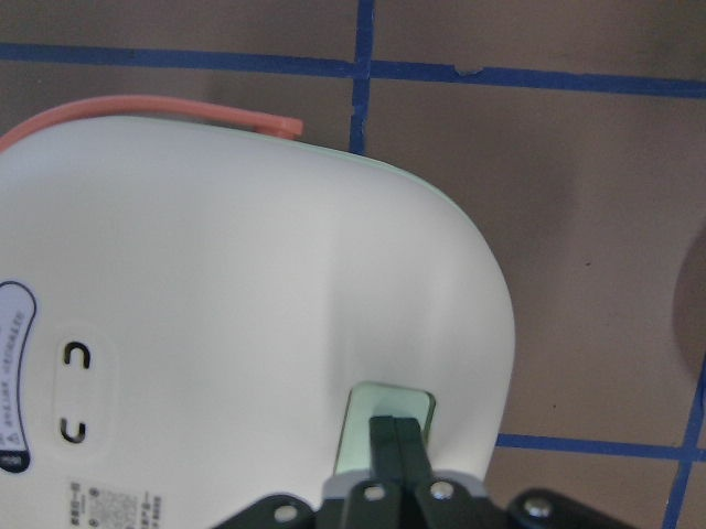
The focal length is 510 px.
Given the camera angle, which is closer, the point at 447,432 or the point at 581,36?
the point at 447,432

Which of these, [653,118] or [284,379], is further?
[653,118]

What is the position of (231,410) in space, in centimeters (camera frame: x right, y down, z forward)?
(-4.1, 4.8, 16.3)

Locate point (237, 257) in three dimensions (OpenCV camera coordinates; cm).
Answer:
(-3.8, -0.1, 15.9)

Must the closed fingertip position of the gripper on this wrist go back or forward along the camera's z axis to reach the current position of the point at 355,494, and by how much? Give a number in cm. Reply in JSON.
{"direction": "back", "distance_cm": 4.7}

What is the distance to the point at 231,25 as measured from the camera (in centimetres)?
30.0

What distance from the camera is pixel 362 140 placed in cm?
31.2

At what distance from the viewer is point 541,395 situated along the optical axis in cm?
34.6

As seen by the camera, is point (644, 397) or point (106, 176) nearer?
point (106, 176)

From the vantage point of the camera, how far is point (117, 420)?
0.166 meters

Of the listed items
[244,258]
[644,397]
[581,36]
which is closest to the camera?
[244,258]

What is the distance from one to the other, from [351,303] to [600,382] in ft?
0.839

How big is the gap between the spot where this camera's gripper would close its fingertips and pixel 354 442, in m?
0.013

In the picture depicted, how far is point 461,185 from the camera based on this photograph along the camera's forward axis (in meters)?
0.316

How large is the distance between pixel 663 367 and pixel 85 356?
34.1 centimetres

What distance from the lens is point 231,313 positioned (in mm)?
160

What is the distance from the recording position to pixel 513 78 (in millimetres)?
300

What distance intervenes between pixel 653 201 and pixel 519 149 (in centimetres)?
9.0

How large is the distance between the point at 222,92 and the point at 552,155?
204 millimetres

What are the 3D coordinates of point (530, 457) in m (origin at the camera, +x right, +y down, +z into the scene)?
(0.120, 0.138, 0.357)

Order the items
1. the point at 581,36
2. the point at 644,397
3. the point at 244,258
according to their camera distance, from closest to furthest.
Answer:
1. the point at 244,258
2. the point at 581,36
3. the point at 644,397

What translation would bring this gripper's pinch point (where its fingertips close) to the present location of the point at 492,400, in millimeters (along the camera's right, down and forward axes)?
(33, -14, 8)

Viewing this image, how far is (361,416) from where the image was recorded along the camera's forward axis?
15.9 cm

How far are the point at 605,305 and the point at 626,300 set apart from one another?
0.014 metres

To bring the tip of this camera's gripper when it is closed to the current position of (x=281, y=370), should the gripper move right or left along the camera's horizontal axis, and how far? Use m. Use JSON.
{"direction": "left", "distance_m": 0.035}

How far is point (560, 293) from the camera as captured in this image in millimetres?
329

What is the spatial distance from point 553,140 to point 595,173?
0.109 ft
